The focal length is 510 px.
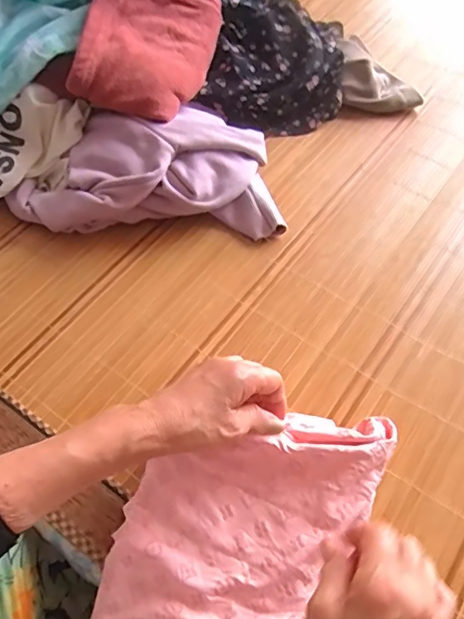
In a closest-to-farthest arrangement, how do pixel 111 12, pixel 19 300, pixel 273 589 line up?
pixel 273 589
pixel 19 300
pixel 111 12

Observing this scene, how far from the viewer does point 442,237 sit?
63.8cm

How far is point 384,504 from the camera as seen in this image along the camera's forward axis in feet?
1.467

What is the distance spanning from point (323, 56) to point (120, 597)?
0.741 meters

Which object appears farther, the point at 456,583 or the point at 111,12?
the point at 111,12

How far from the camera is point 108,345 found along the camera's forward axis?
545 mm

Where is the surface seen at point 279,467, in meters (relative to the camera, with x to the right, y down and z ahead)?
(0.040, 0.135, 0.424)

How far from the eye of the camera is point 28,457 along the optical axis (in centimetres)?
31.6

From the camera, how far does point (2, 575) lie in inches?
16.18

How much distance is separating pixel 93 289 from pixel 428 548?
43.7 cm

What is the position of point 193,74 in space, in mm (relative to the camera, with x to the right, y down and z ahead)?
(-52, -312, 702)

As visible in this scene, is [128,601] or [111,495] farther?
[111,495]

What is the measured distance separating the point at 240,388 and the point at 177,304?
21.3 cm

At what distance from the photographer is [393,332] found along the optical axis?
55.9 centimetres

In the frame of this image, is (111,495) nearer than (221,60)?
Yes

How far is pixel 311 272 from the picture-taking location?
60.6cm

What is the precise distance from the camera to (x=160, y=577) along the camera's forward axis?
1.307 feet

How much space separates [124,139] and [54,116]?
4.88 inches

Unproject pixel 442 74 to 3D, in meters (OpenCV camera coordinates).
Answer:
(0.332, -0.370, 0.837)

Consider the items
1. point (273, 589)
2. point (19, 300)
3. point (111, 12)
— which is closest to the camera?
point (273, 589)

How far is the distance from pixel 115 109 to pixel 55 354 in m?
0.316

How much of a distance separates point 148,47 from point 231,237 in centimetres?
28.0

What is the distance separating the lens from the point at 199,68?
0.726m
